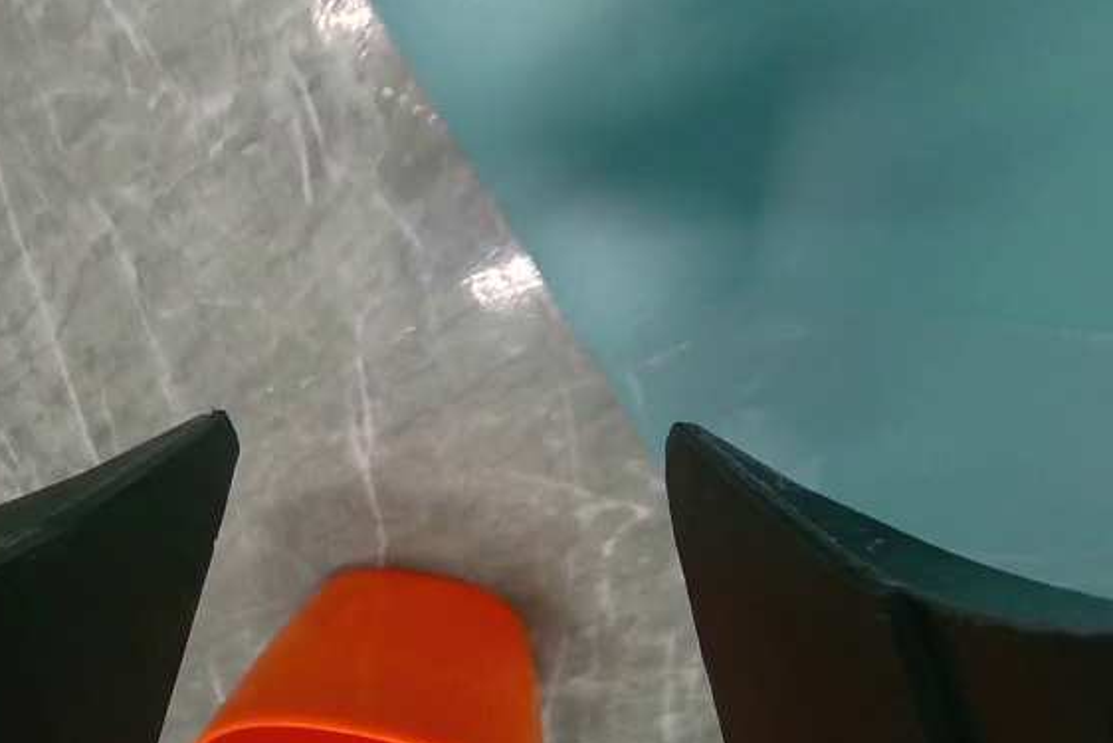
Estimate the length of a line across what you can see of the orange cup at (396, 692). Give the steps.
Physical size ≈ 9.3 cm
Edges: (234, 692), (535, 692)
Size in the image = 535 − 234 = 301 px
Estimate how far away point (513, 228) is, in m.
0.21
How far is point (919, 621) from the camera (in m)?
0.07
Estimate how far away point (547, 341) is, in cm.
22.7
